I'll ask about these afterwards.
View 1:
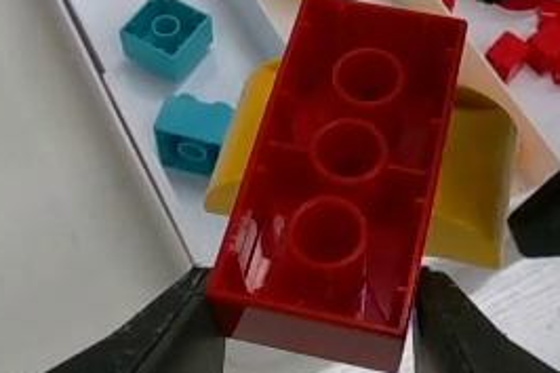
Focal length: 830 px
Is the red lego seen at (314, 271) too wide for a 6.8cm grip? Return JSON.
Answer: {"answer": false}
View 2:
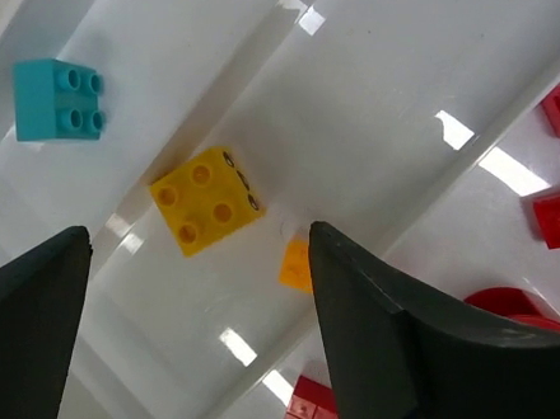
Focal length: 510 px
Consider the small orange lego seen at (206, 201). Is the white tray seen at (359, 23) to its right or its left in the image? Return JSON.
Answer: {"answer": "right"}
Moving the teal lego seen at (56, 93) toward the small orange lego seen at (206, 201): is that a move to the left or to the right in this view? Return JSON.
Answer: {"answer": "right"}
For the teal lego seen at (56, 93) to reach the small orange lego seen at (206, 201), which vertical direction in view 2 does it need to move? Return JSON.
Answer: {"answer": "down"}
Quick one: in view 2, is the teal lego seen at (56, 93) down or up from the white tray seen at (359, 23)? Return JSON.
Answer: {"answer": "down"}
